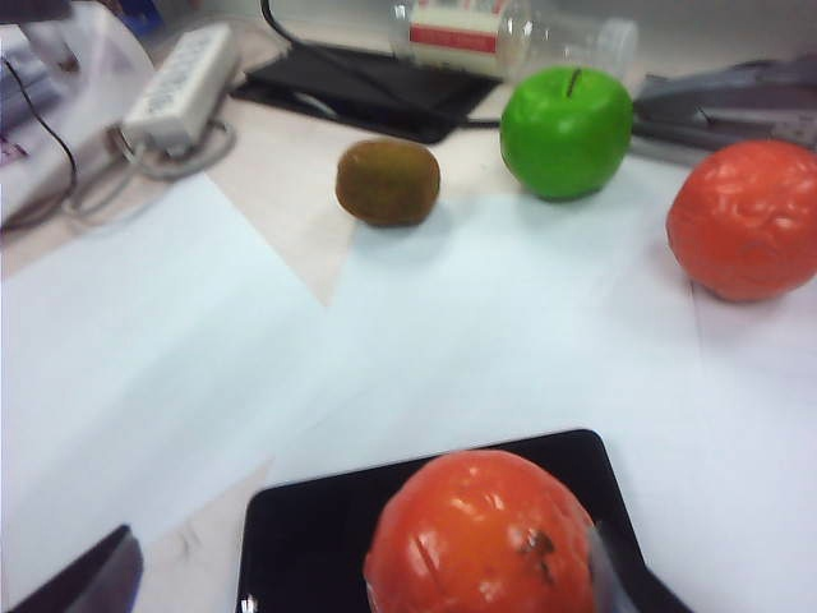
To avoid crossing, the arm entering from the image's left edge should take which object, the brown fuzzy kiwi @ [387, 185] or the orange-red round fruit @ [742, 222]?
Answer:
the brown fuzzy kiwi
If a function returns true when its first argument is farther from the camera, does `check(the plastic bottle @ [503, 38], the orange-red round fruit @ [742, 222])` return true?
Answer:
yes
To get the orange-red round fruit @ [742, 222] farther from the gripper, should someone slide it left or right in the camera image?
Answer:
right
